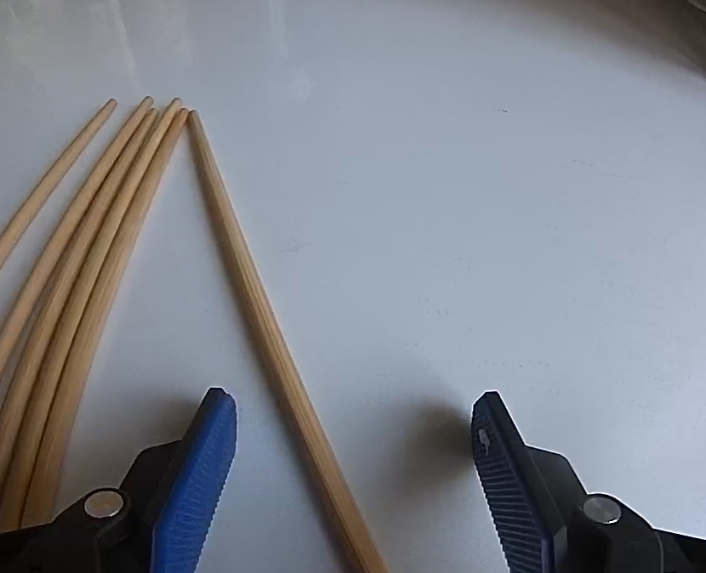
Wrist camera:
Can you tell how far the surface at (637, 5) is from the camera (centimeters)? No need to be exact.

30 centimeters

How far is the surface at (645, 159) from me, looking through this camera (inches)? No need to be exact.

7 inches

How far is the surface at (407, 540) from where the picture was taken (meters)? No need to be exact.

0.11 meters

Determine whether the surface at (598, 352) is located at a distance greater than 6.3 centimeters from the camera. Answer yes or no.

Yes

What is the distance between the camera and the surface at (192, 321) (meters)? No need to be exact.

0.14 meters

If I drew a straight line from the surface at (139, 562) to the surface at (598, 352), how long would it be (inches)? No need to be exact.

5 inches

